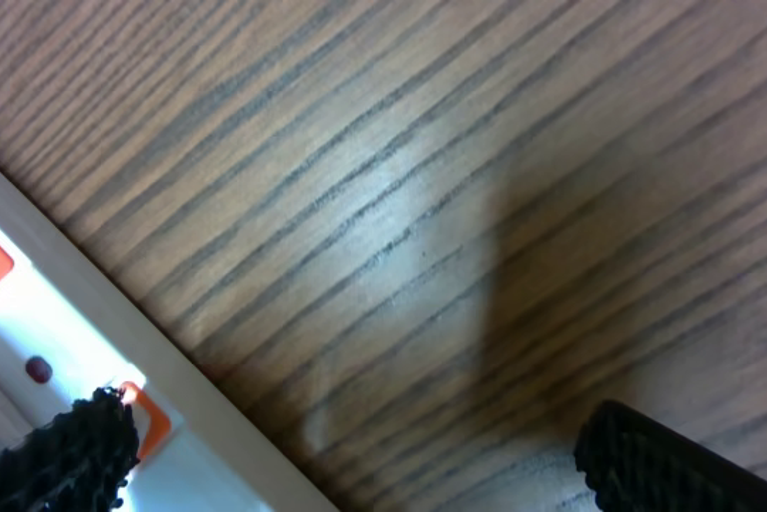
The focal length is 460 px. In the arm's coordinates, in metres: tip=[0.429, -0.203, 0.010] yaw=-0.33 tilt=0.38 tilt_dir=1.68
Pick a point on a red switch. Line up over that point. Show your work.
Red switch: at (147, 413)
Where the gripper would land: (381, 389)
Error right in the picture: about -0.050 m
Error up in the picture: about -0.001 m
Picture right, in the arm's axes = (cos(yaw), sin(yaw)) = (cos(-0.33), sin(-0.33)) = (0.946, -0.324)
Picture up, in the arm's axes = (-sin(yaw), cos(yaw)) = (0.324, 0.946)
Move = error right * picture right + error up * picture up = -0.050 * (0.946, -0.324) + (-0.001) * (0.324, 0.946) = (-0.048, 0.015) m
New position = tip + move = (0.429, -0.203) + (-0.048, 0.015) = (0.381, -0.188) m
Length of the move = sqrt((-0.048)^2 + 0.015^2) = 0.050 m
Lined up already (within 0.02 m)? 0.050 >= 0.02, so no
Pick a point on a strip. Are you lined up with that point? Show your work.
Strip: at (4, 342)
Where the gripper would land: (381, 389)
Error right in the picture: about -0.085 m
Error up in the picture: about 0.013 m
Picture right, in the arm's axes = (cos(yaw), sin(yaw)) = (cos(-0.33), sin(-0.33)) = (0.946, -0.324)
Picture up, in the arm's axes = (-sin(yaw), cos(yaw)) = (0.324, 0.946)
Move = error right * picture right + error up * picture up = -0.085 * (0.946, -0.324) + 0.013 * (0.324, 0.946) = (-0.076, 0.040) m
New position = tip + move = (0.429, -0.203) + (-0.076, 0.040) = (0.353, -0.163) m
Length of the move = sqrt((-0.076)^2 + 0.040^2) = 0.086 m
Lined up (within 0.02 m)? 0.086 >= 0.02, so no
